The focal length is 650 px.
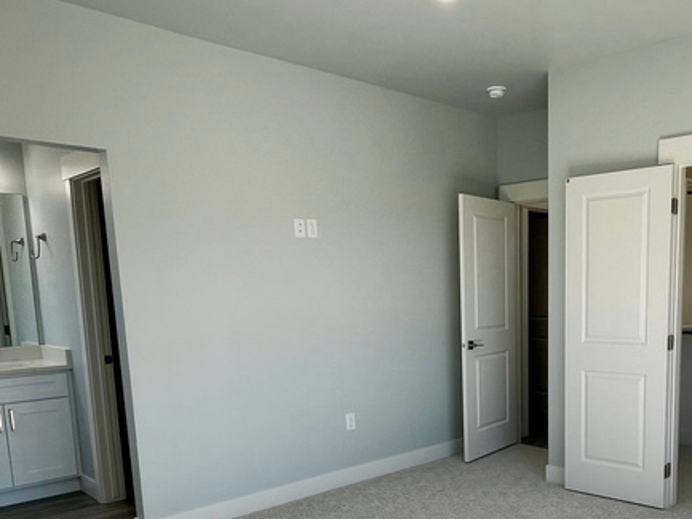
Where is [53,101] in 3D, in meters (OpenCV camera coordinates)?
(-1.27, -0.66, 3.60)

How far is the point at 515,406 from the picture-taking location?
5215mm

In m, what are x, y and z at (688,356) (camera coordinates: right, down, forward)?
(2.85, 0.78, 4.85)

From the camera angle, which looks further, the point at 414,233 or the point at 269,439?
the point at 414,233

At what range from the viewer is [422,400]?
4875mm

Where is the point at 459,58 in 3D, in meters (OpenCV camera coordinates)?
(0.74, -1.15, 4.09)

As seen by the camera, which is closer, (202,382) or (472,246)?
(202,382)

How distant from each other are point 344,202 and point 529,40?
5.09ft

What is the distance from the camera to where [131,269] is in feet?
12.2

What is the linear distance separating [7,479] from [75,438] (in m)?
0.46

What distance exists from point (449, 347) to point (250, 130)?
7.05 ft

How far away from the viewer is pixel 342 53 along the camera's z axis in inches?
163

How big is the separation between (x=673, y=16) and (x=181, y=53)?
8.44 feet

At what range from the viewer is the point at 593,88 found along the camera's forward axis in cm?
396

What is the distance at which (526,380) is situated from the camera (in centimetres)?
535

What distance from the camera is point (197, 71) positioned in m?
4.03

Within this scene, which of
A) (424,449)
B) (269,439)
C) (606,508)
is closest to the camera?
(606,508)

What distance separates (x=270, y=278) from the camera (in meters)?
4.19

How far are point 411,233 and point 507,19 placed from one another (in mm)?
1787

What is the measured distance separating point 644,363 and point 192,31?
3.05 m

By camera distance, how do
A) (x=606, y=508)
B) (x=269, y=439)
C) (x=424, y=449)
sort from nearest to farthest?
(x=606, y=508)
(x=269, y=439)
(x=424, y=449)

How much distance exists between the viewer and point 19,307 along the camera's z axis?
16.6ft

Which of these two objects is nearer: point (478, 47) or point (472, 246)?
point (478, 47)
